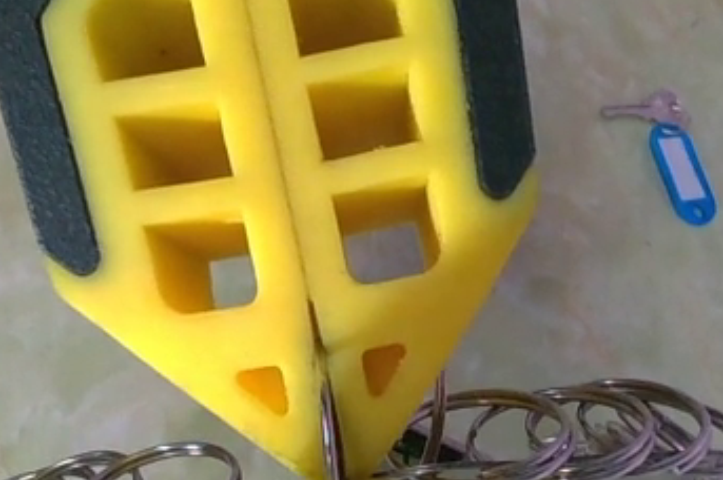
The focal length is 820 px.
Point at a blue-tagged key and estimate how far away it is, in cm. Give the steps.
Position in the image: (671, 144)
Edge pixels: (662, 125), (703, 225)
Apparent size = √((703 - 662)² + (225 - 125)²) = 108 px
Physical size ≈ 4.7 cm
Depth = focal length · physical size / apparent size = 820 · 4.7 / 108 = 35.7 cm
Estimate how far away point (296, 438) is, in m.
0.087
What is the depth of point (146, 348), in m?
0.084
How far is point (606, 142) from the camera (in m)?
0.361
